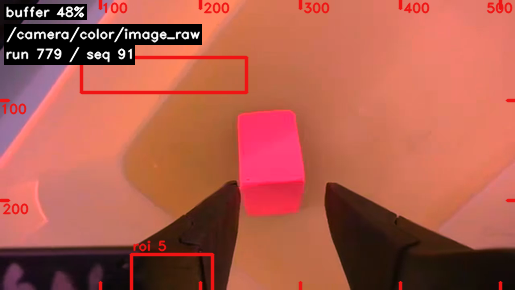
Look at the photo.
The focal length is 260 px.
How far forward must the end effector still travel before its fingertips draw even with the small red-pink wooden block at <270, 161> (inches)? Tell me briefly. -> 0.4 in from the fingertips.
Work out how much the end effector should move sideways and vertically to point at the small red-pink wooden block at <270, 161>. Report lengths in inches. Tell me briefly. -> About 0.2 in left and 0.4 in up.
